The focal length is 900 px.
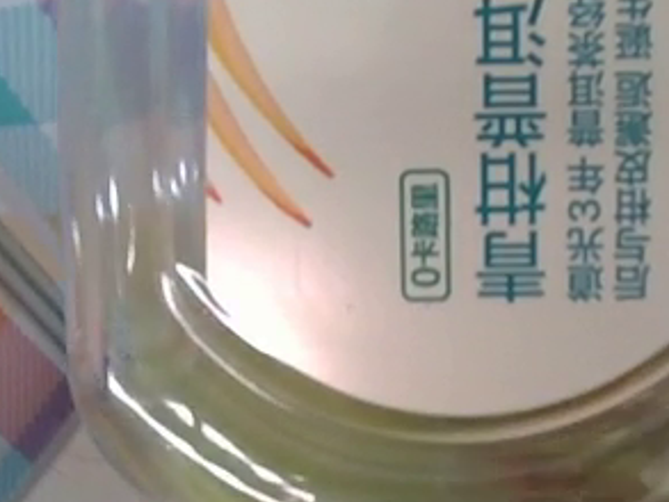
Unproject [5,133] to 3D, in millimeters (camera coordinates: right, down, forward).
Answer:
(-248, -88, 731)

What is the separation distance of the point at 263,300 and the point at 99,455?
2.527ft

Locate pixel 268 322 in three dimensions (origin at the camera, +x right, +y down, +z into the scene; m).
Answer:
(-0.005, 0.006, 0.072)

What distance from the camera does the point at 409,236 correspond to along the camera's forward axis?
68mm

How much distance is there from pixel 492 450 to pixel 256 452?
0.019m

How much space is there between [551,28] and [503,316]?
0.021 meters

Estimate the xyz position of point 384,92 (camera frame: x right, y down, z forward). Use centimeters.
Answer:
(0.4, -1.2, 6.8)

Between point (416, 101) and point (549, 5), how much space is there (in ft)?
0.039

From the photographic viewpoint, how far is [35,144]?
725 millimetres

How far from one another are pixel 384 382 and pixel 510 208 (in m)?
0.016

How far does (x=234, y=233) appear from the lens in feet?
0.241

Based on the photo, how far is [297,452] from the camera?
0.071 m

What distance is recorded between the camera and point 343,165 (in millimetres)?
69

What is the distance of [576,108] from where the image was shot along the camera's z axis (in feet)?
0.217

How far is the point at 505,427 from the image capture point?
0.220ft

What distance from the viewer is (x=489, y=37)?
66 millimetres

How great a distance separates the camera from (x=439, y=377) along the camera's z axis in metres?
0.068
